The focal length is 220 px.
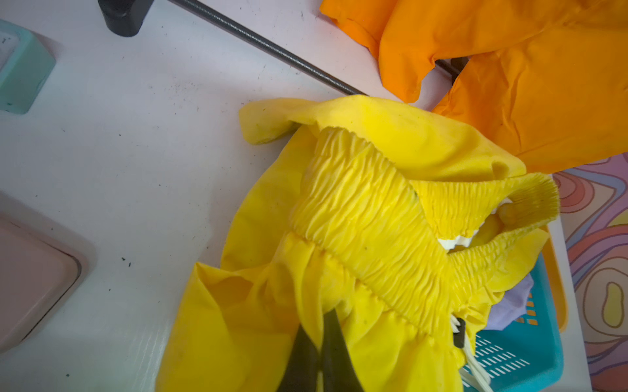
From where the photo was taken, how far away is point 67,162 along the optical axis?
0.195 m

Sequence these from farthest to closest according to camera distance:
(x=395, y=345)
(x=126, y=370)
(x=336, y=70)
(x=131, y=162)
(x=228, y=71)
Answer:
(x=336, y=70), (x=228, y=71), (x=131, y=162), (x=126, y=370), (x=395, y=345)

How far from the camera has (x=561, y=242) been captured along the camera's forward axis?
56.6 centimetres

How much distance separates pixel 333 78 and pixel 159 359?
36.9 centimetres

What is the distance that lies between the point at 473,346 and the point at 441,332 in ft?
0.443

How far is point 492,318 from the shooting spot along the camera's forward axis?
0.864 feet

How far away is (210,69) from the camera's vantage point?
0.881 feet

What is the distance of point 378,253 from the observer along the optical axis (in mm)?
100

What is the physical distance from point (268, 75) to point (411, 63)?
0.268 meters

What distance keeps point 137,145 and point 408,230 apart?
10.15 inches

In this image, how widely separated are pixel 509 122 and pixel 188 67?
0.466m

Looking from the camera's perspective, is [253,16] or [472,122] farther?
[472,122]

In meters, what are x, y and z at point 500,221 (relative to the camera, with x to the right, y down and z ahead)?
(0.214, 0.031, 0.253)

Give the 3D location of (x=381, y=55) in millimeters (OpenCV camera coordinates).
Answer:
(116, -226, 384)

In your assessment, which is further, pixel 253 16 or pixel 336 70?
pixel 336 70

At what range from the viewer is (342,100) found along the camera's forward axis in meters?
0.198

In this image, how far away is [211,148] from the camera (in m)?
0.248

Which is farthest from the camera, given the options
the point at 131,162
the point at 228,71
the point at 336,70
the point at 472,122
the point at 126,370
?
the point at 472,122

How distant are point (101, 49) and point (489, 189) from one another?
1.326 feet

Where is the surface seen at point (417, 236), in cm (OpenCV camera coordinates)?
(5.0, 2.0, 10.9)

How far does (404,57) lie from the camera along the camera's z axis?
39.7 centimetres

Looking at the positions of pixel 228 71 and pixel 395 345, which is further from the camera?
pixel 228 71

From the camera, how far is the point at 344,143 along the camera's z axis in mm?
93
